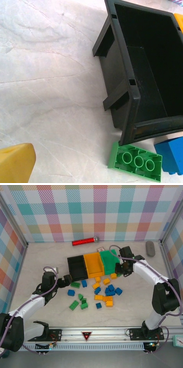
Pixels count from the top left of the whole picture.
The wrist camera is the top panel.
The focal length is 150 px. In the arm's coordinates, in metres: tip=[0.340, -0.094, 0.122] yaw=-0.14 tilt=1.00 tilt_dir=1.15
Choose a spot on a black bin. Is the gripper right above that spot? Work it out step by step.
Black bin: at (116, 101)
Where the gripper would land: (76, 163)
Gap right in the picture ≈ 0.034 m
Gap up in the picture ≈ 0.065 m
Picture right, in the arm's axes = (cos(yaw), sin(yaw)) = (cos(-0.14), sin(-0.14)) = (0.990, -0.140)
Picture up, in the arm's axes = (-sin(yaw), cos(yaw)) = (0.140, 0.990)
Move = gap right × picture right + gap up × picture up = 0.034 × (0.990, -0.140) + 0.065 × (0.140, 0.990) = (0.043, 0.060) m
Target = tip + move = (0.340, -0.094) + (0.043, 0.060) = (0.383, -0.034) m
Distance to move = √(0.043² + 0.060²) = 0.074 m
Lined up (within 0.02 m)? 0.074 ≥ 0.02, so no
